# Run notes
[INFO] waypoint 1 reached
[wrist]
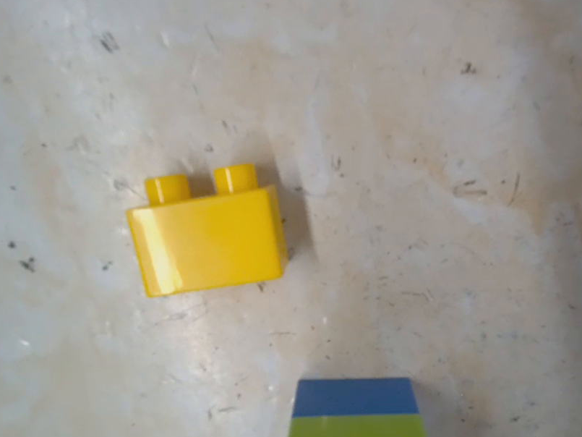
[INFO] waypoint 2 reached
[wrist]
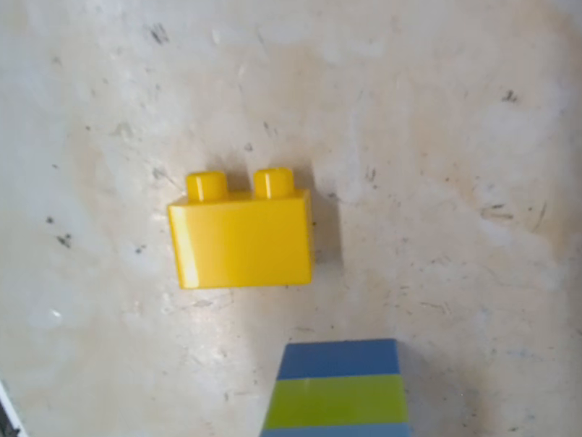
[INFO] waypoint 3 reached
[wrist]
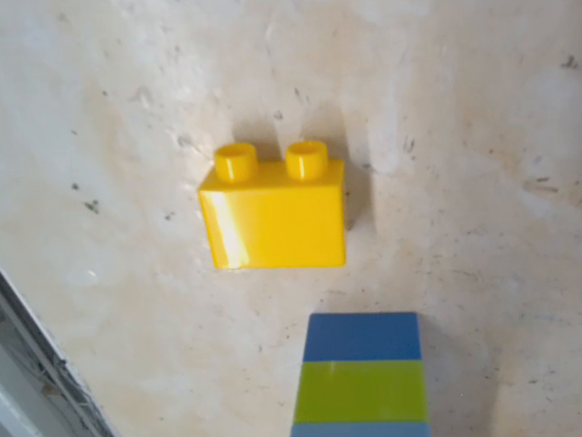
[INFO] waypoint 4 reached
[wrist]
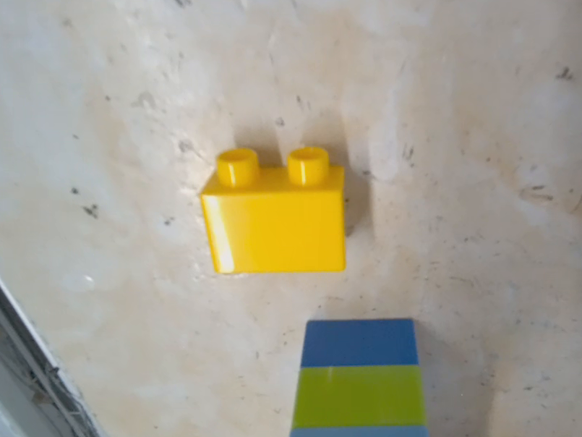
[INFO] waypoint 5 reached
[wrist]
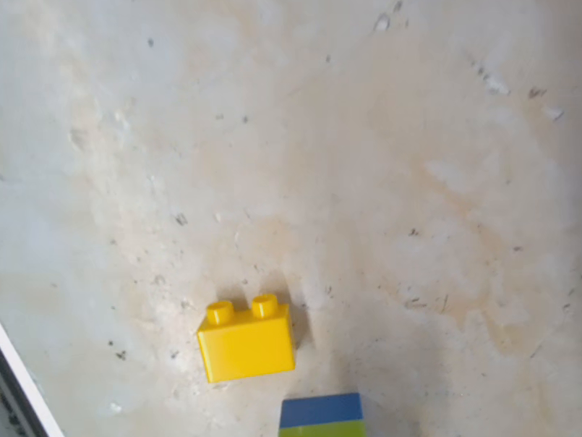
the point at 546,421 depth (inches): 7.2
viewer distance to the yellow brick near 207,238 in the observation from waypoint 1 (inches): 4.4
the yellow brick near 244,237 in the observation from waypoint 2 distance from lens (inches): 4.5
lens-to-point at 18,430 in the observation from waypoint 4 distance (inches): 6.9
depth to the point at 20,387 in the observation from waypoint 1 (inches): 5.5
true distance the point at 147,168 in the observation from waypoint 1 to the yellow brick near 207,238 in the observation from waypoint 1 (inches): 1.0
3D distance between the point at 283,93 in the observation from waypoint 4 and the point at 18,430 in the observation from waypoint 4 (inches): 5.7
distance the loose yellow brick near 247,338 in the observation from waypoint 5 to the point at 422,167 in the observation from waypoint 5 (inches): 3.2
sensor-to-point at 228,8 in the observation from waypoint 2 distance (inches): 4.7
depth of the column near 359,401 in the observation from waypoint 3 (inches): 4.2
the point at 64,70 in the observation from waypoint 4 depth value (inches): 4.8
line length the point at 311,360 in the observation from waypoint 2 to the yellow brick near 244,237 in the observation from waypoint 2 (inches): 1.4
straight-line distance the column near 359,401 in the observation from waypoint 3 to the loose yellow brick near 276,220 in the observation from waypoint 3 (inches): 1.7
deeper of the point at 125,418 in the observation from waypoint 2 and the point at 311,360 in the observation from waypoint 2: point at 125,418 in the observation from waypoint 2
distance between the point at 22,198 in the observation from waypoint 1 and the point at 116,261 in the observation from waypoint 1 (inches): 1.0
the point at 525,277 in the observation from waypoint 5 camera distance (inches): 6.8
